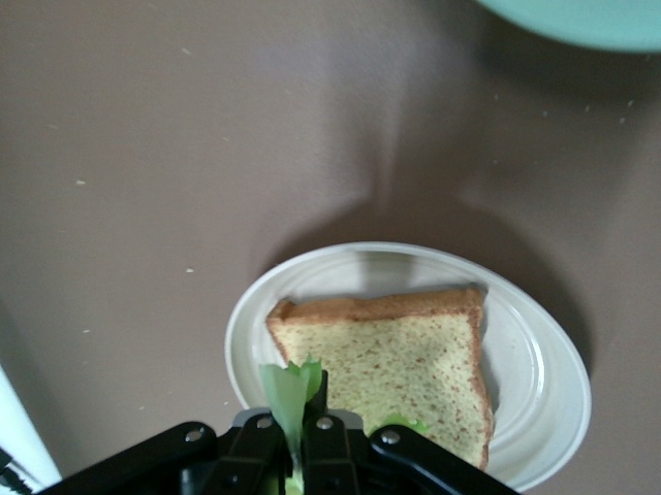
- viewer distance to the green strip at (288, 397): 0.13 m
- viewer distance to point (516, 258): 0.19 m
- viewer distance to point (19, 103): 0.23 m
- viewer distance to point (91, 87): 0.21 m
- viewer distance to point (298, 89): 0.18 m
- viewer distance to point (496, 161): 0.17 m
